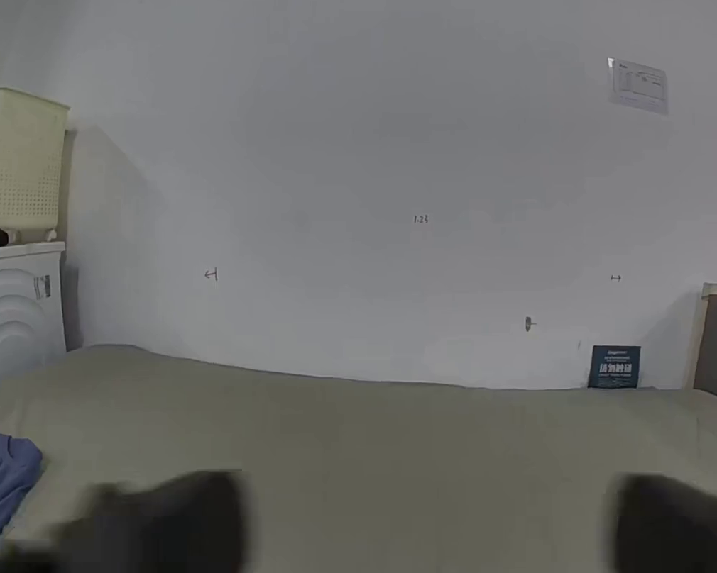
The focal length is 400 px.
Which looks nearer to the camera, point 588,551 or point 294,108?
point 588,551

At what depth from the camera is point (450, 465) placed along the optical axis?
0.663 meters

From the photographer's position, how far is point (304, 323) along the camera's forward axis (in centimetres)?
120.4

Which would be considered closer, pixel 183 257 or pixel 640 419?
pixel 640 419

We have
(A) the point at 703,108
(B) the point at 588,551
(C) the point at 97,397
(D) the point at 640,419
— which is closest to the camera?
(B) the point at 588,551

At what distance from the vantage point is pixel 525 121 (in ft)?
3.400

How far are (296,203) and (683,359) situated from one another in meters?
1.342

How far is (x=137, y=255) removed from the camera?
4.212ft

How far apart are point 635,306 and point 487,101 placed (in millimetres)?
775

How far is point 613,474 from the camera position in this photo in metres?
0.571

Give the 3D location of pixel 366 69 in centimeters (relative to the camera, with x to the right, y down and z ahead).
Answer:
(0.3, -64.4, 109.7)

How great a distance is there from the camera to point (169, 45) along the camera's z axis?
46.95 inches

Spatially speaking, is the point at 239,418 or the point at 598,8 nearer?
the point at 239,418

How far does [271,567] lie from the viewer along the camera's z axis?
1.359 feet

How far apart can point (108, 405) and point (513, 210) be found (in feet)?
3.816

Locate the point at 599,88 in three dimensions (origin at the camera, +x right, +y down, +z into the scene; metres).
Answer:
(0.710, -0.621, 0.982)

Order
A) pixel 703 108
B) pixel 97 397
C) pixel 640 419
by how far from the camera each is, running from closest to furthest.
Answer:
pixel 640 419 < pixel 97 397 < pixel 703 108

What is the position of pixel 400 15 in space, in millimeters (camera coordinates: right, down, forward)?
(95, -835, 1060)

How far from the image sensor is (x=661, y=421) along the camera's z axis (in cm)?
73.6

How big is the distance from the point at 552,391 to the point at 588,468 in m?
0.443

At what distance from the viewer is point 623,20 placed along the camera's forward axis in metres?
0.931

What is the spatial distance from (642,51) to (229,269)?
1506 millimetres

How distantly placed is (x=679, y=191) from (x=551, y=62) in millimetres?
578
